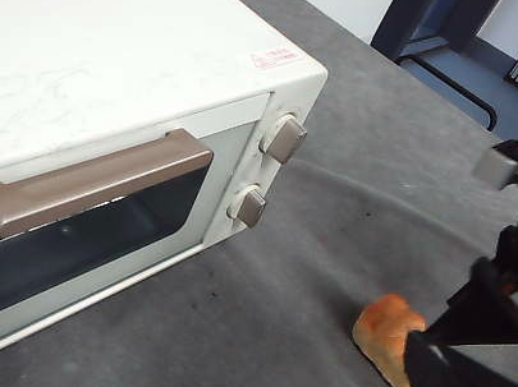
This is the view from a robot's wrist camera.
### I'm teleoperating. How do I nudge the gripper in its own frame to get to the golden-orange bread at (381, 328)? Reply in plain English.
Shift 15.9 cm to the right, 19.7 cm down and 32.5 cm forward.

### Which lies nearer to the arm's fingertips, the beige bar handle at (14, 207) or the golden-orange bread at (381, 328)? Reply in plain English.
The beige bar handle — that one's closer.

